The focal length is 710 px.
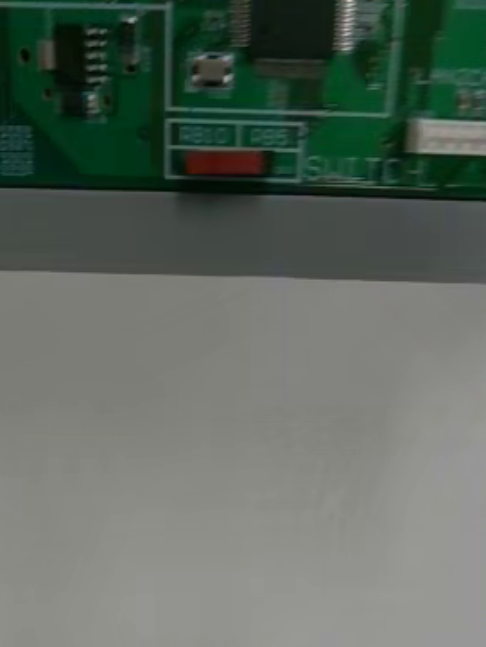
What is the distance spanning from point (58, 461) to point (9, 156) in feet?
0.176

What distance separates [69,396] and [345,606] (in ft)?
0.208

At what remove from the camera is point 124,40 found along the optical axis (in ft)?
0.275

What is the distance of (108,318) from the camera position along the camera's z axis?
0.112 metres

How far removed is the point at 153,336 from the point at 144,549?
0.040 m

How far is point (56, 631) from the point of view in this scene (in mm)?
127

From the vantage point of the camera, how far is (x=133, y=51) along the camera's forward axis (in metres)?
0.084

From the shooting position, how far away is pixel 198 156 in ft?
0.286

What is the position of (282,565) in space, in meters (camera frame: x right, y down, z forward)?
(0.007, 0.044, 0.124)

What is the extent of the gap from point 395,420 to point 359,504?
1.6 centimetres

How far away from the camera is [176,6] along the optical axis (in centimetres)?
8.4

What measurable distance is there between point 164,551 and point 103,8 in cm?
8.6

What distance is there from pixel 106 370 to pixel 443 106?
63 mm

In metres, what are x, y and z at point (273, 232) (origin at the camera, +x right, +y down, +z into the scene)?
(0.004, -0.011, 0.090)

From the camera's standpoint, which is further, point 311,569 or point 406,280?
point 311,569

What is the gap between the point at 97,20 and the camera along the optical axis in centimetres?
8.4

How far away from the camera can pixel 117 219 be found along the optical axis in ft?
0.292

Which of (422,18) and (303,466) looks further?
(303,466)

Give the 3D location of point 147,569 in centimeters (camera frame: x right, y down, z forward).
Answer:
(-1.7, 4.5, 12.3)

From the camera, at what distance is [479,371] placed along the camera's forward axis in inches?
4.51
